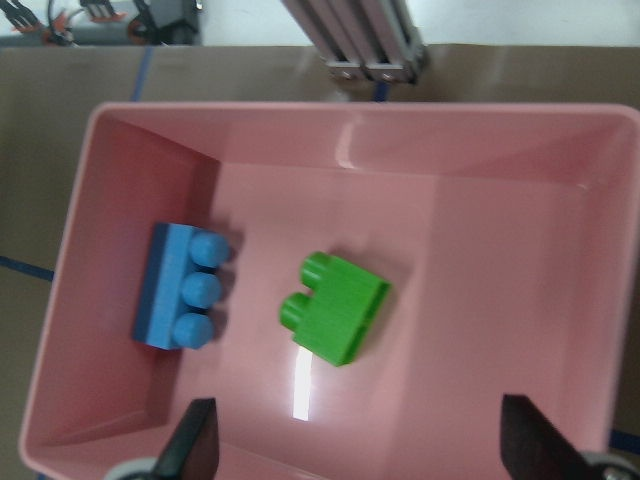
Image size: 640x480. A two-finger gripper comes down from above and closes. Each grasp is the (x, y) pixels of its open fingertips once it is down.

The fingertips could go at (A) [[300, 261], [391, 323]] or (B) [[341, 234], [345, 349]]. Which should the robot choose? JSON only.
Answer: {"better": "A", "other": "finger_hits_object"}

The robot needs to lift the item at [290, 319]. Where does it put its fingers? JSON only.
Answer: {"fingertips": [[293, 279], [385, 331]]}

